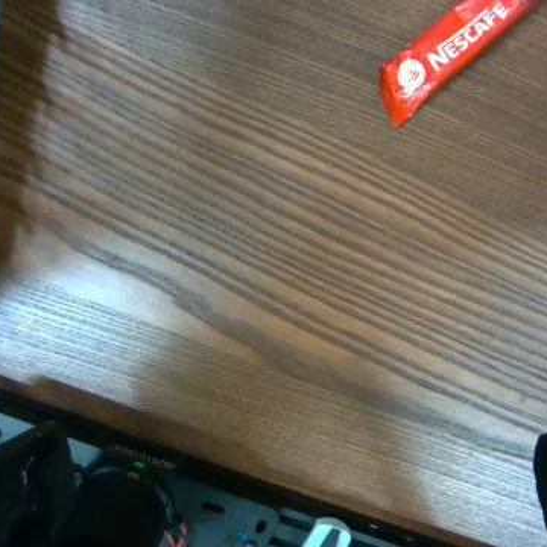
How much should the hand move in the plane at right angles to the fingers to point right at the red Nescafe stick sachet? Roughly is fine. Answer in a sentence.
Move 6 cm right and 6 cm up to align with the red Nescafe stick sachet.

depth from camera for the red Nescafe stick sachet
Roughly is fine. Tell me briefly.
Approximately 27 cm.

